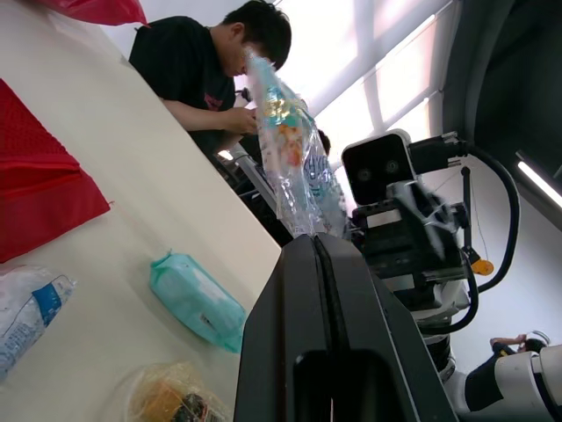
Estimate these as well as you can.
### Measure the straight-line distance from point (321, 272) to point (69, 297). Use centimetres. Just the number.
17.3

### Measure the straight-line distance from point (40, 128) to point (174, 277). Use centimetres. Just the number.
14.7

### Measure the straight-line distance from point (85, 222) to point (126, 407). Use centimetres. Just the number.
13.4

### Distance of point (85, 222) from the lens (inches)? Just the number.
9.7

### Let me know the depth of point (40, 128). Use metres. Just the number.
0.251

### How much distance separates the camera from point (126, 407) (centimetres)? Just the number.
16.7

